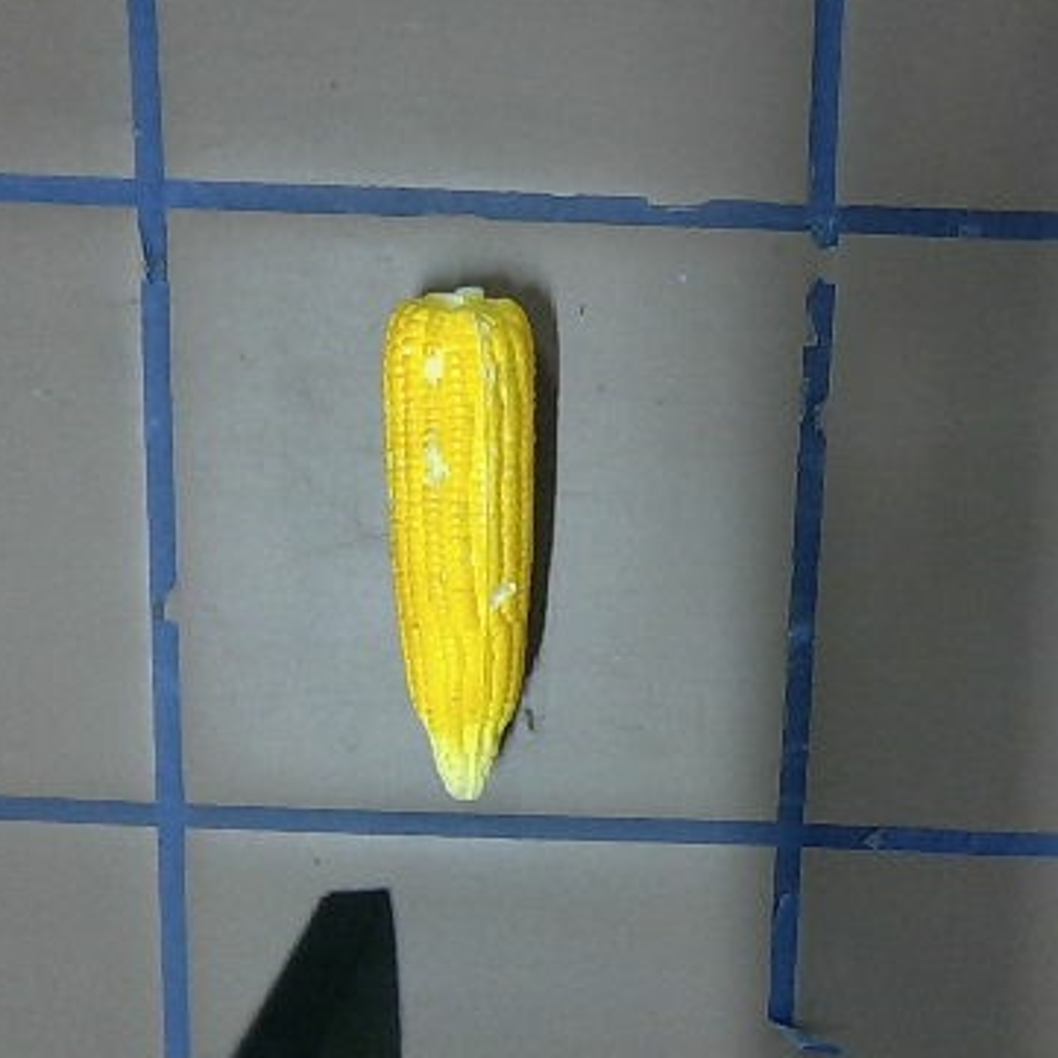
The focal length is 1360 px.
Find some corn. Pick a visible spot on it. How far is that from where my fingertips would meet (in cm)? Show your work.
Where the fingertips would meet: pixel (799, 917), depth ≈ 16.0 cm
Corn: pixel (461, 353), depth ≈ 44.4 cm
Forward = object depth − fingertip depth = 44.4 − 16.0 = 28.4 cm
Right of the fingertips ≈ -8.8 cm
Down from the fingertips ≈ -8.3 cm
Total distance = √(forward² + right² + down²) = √(28.4² + (-8.8)² + (-8.3)²) = 30.9 cm
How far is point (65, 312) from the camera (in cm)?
48.5
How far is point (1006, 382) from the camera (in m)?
0.49
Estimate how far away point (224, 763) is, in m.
0.52
